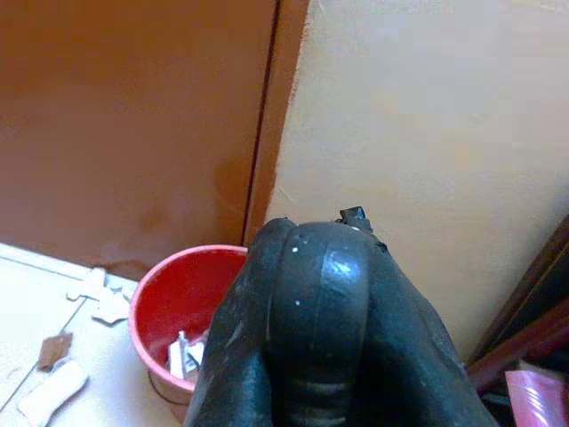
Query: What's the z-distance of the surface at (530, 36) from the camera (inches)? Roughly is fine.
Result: 16 inches.
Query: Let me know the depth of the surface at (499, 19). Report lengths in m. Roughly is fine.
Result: 0.40 meters.
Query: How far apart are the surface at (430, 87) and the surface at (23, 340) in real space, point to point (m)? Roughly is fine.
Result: 0.90 meters.
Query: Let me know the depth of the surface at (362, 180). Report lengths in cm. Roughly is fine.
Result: 57 centimeters.
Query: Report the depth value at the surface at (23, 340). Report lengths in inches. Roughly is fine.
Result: 30 inches.
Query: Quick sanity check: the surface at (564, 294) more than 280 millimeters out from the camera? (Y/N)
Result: Y.
